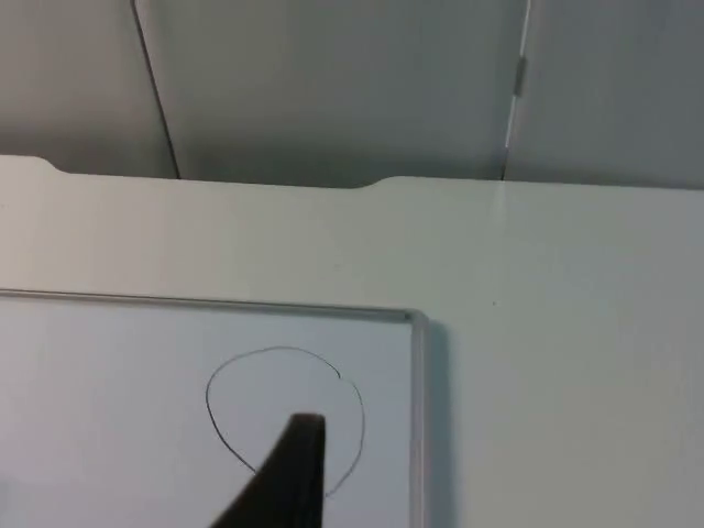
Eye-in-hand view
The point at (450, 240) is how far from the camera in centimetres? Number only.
68.2
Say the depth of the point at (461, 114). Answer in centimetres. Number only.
73.4
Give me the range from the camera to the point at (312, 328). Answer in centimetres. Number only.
59.2
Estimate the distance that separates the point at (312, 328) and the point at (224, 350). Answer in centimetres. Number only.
7.8
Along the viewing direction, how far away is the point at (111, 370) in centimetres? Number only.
56.1
